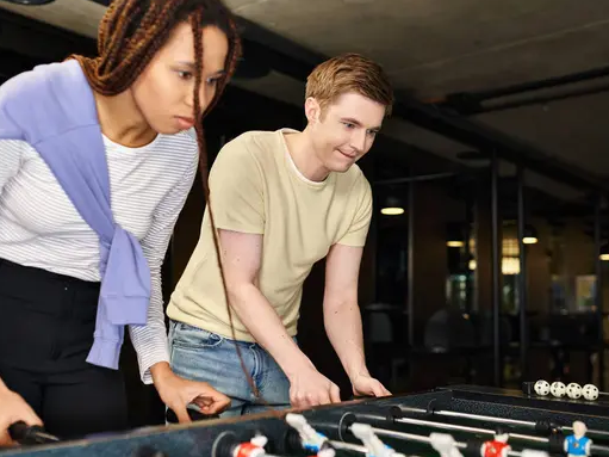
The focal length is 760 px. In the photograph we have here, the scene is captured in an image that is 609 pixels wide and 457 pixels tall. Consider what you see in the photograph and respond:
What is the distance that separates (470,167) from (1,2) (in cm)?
320

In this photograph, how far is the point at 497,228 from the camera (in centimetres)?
507

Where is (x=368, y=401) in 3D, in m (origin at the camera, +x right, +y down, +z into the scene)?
(0.12, 0.32, 1.41)

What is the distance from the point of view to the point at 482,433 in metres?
1.32

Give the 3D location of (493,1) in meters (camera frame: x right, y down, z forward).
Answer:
(0.79, -0.95, 3.21)

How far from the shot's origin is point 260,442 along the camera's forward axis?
102 centimetres

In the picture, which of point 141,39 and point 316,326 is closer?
point 141,39

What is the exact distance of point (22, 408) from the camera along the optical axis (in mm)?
1256

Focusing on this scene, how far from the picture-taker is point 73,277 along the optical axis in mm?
1570

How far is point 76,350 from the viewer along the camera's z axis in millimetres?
1583

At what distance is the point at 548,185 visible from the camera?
206 inches

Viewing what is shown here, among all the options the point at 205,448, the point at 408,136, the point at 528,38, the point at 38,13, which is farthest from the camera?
the point at 408,136

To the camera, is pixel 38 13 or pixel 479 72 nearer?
pixel 38 13

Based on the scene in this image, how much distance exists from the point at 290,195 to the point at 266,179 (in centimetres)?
8

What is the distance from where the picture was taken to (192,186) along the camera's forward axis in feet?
5.95

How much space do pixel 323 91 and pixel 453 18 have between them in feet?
4.93

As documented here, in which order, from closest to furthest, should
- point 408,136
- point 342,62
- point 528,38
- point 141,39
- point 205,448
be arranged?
point 205,448
point 141,39
point 342,62
point 528,38
point 408,136

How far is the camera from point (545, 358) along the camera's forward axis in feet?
17.0

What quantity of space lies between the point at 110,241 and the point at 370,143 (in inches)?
31.7

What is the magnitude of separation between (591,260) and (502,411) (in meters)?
4.25

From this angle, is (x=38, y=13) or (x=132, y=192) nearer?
(x=132, y=192)

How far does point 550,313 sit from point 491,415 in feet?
13.2

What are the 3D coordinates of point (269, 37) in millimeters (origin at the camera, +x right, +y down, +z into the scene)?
(-156, -860, 3441)
